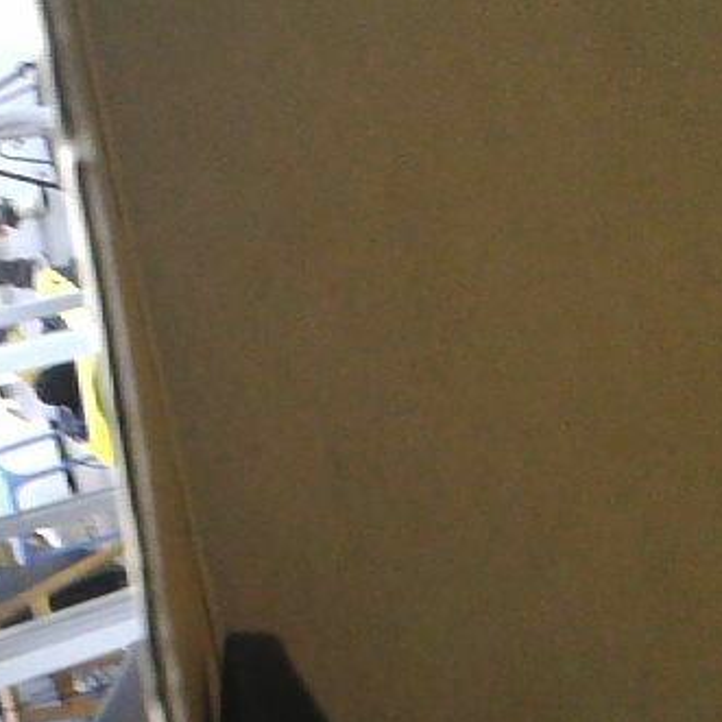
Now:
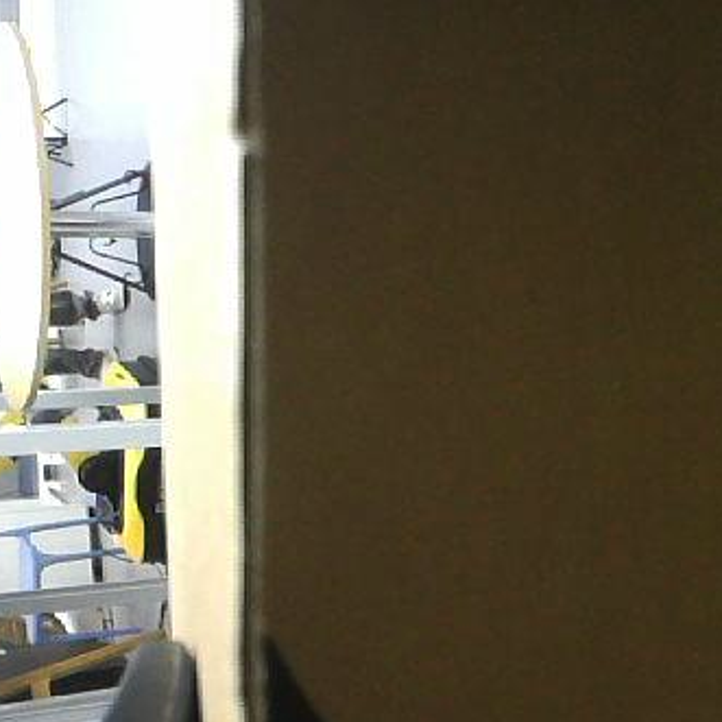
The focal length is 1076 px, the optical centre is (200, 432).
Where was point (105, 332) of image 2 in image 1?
[31, 239]
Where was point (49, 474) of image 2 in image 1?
[4, 394]
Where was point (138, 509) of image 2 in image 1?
[101, 415]
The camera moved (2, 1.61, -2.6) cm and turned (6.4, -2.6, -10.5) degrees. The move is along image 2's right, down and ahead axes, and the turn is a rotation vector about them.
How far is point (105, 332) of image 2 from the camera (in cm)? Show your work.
In image 1: (31, 239)
Lens distortion: small
Corrected for the turn = (31, 239) rotated by (-6.4, 2.6, 10.5) degrees = (109, 339)
Parallax in y = 339 - 332 = 7 px, too small to triangulate
Depth by eye ≈ 386.6 cm
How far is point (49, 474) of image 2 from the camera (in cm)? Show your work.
In image 1: (4, 394)
Lens distortion: small
Corrected for the turn = (4, 394) rotated by (-6.4, 2.6, 10.5) degrees = (53, 483)
Parallax in y = 483 - 474 = 9 px, too small to triangulate
Depth by eye ≈ 435.1 cm
